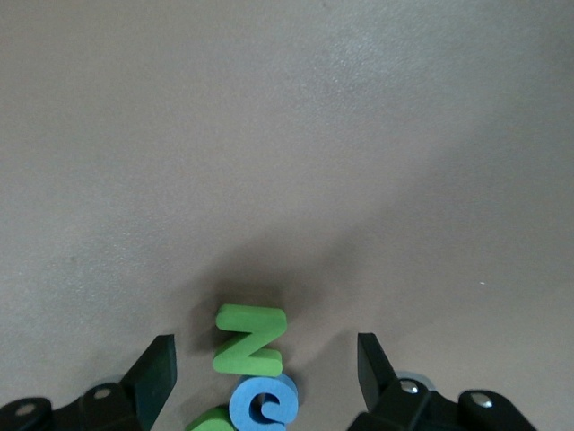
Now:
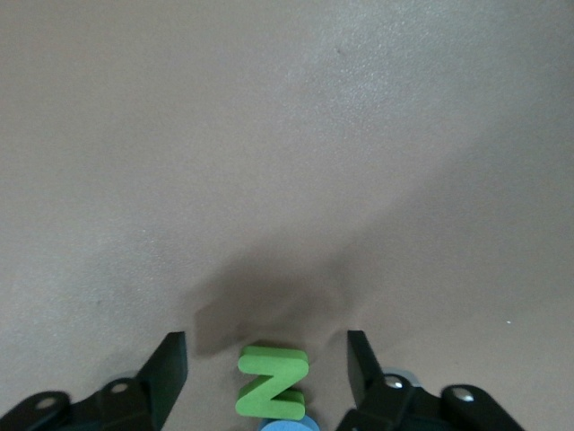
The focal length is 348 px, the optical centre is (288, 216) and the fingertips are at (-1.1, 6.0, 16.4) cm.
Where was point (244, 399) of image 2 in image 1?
[221, 356]
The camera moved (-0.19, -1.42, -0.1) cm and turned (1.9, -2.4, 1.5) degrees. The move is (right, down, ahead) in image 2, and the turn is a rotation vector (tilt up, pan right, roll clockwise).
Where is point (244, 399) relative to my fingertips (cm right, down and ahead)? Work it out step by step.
Same point in image 1: (221, 356)
Lens distortion: small
With the camera's turn undone = (221, 356) rotated by (-1.9, 2.4, -1.5) degrees = (239, 370)
Shift in y = 370 - 399 = -29 px
Pixels from centre = 370 - 216 = 154 px
Depth = (focal length * move down - pixels from centre * move ahead) / shift = (348 * (-1.42) - 154 * (-0.1)) / (-29) = (-494.16 - (-15.4)) / (-29) = -478.76 / (-29) = 16.5 cm
Right of the camera = (x - centre x) * depth / focal length = (244 - 288) * 16.5 / 348 = -2.1 cm
Down from the camera = (y - centre y) * depth / focal length = (399 - 216) * 16.5 / 348 = 8.7 cm
From the fingertips = (right, down, depth) - fingertips = (-2.1, 8.7, 16.5) - (-1.1, 6.0, 16.4) = (-1.0, 2.7, 0.1) cm
Would closing now pinch that exact spot? no
